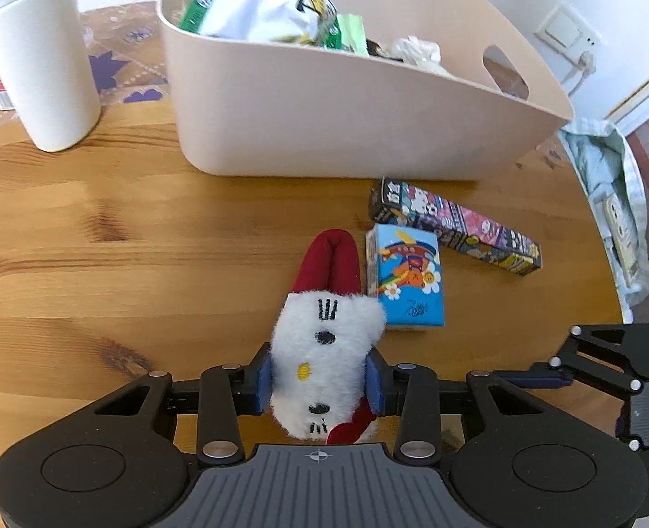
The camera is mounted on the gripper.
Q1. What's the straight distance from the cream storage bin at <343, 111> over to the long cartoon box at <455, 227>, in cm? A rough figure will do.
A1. Roughly 12 cm

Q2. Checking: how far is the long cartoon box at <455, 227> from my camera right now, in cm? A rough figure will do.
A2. Roughly 23 cm

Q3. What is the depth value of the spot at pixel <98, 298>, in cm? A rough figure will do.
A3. Roughly 17 cm

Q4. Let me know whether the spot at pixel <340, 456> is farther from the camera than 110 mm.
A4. No

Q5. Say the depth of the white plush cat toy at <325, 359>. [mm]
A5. Roughly 128 mm

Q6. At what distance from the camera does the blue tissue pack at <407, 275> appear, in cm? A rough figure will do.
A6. Roughly 21 cm

